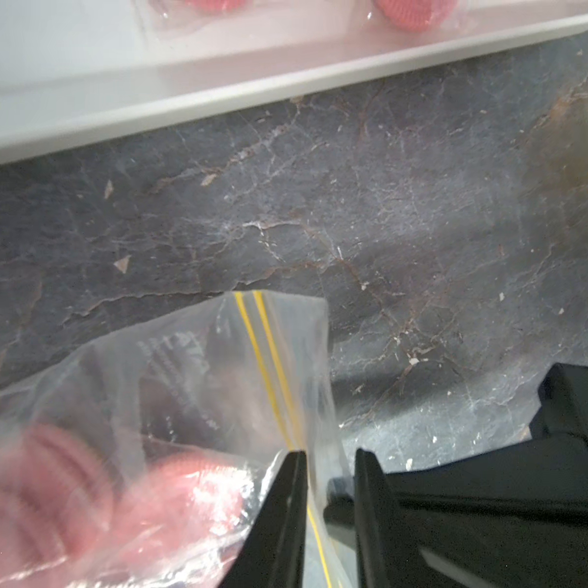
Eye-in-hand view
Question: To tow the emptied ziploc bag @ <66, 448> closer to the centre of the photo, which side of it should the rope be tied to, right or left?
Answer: right

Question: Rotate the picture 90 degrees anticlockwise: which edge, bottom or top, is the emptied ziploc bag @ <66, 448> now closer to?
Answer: bottom

